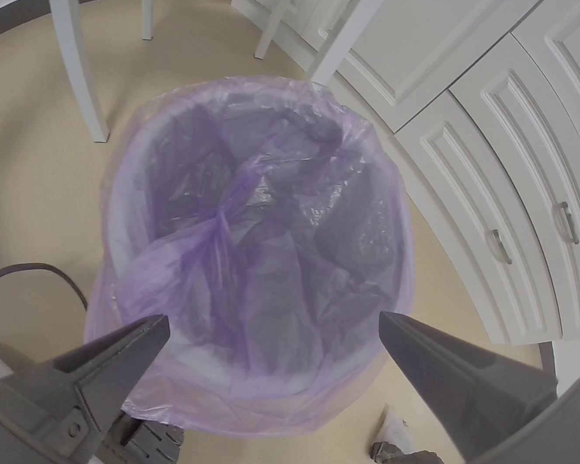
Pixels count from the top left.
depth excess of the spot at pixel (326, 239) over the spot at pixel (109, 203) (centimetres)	8.7
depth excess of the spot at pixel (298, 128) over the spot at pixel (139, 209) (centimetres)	9.0
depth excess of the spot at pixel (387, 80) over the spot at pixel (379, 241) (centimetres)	29.0
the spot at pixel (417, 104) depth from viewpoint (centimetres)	44.5
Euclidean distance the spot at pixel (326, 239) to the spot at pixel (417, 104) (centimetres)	48.1
